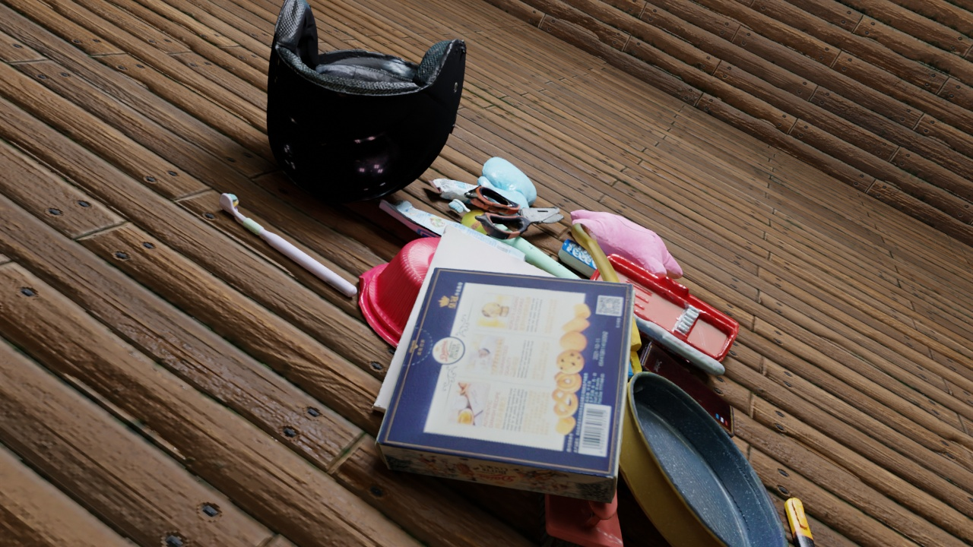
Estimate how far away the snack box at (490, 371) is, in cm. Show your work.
Opposite edges: (388, 371), (625, 394)
True size: about 19.5 cm
Size in the image = sqrt((625 - 388)^2 + (394 - 371)^2) = 238 px
Focal length: about 700 px
Distance = focal length * true size / size in the image = 700 * 19.5 / 238 = 57.4 cm
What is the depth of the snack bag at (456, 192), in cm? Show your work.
Opposite edges: (430, 180), (474, 189)
True size: about 6.6 cm
Size in the image = sqrt((474 - 430)^2 + (189 - 180)^2) = 45 px
Distance = focal length * true size / size in the image = 700 * 6.6 / 45 = 102.7 cm
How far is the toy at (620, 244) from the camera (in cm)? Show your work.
Opposite edges: (572, 222), (681, 267)
True size: about 17.9 cm
Size in the image = sqrt((681 - 572)^2 + (267 - 222)^2) = 118 px
Distance = focal length * true size / size in the image = 700 * 17.9 / 118 = 106.2 cm
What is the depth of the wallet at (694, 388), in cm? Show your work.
Opposite edges: (642, 350), (734, 422)
True size: about 13.2 cm
Size in the image = sqrt((734 - 642)^2 + (422 - 350)^2) = 117 px
Distance = focal length * true size / size in the image = 700 * 13.2 / 117 = 79.0 cm
